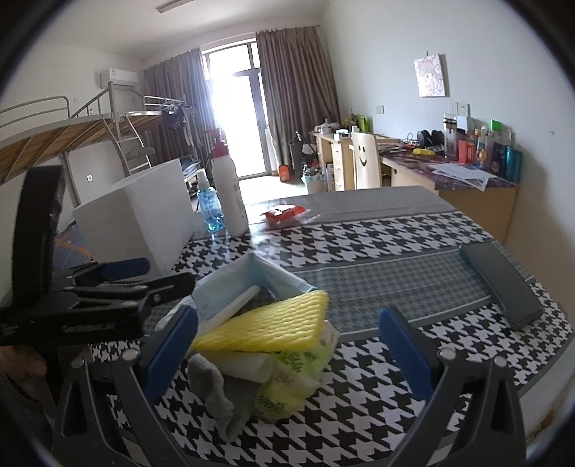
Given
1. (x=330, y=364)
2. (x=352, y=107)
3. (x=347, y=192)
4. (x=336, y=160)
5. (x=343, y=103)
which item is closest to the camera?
(x=330, y=364)

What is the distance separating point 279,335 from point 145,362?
0.302ft

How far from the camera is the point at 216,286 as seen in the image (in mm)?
219

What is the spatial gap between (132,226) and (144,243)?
0.109ft

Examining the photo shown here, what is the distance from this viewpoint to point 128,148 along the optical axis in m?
1.655

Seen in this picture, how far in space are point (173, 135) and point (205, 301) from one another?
4.113 metres

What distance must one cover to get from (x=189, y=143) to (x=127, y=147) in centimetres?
147.5

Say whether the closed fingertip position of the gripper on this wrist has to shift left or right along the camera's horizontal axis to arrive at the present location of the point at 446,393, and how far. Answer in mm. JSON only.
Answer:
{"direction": "right", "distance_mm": 48}

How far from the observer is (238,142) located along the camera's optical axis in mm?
3538

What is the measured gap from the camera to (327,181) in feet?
8.199

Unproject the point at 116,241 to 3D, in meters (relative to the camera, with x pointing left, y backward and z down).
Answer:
(0.281, -0.280, -0.005)

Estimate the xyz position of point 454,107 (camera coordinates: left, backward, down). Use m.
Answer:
(-0.960, -0.809, -0.794)

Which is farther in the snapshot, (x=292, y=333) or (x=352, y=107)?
(x=352, y=107)

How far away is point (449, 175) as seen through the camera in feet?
1.890

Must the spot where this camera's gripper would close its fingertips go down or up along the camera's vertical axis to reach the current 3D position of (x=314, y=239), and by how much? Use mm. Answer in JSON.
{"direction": "up", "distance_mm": 46}

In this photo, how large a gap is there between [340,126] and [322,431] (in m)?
3.068

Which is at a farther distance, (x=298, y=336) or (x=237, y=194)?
(x=237, y=194)

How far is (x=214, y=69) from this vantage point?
2800 mm

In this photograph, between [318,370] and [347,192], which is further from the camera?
[347,192]

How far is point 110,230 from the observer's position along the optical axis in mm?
268

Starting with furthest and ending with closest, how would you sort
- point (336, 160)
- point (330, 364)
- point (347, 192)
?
point (336, 160), point (347, 192), point (330, 364)

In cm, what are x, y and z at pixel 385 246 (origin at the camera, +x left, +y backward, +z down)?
(-14.3, -30.5, 0.3)

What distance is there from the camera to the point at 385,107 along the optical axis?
1638 mm

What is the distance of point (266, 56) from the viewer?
8.617 feet

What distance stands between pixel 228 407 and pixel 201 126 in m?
3.974

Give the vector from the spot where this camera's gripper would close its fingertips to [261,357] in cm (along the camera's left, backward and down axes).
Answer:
(1.9, -0.5, 4.0)

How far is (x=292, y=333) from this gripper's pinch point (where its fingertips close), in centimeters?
2.2
